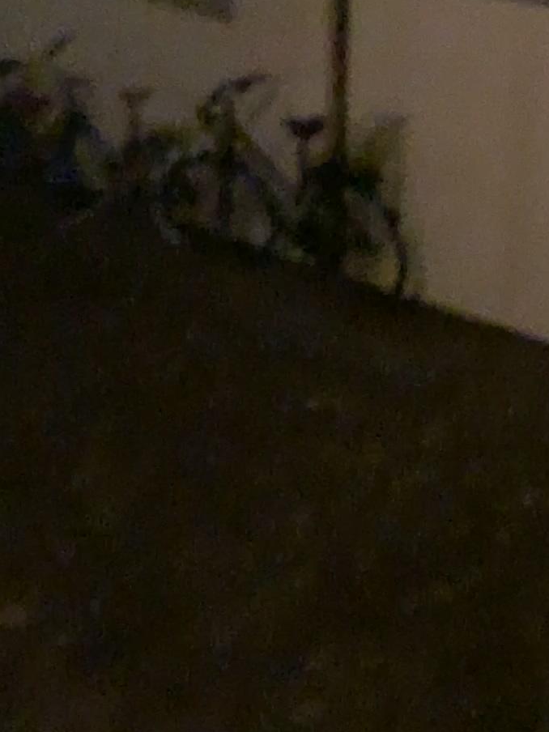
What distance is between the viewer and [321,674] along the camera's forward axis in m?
3.58

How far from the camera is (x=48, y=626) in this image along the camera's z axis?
387 cm

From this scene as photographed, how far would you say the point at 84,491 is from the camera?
465 cm

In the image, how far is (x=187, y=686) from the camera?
355cm

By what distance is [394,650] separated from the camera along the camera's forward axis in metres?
3.68

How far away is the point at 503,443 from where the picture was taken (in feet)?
16.0

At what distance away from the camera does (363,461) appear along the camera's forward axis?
4790 millimetres

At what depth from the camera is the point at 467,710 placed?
133 inches
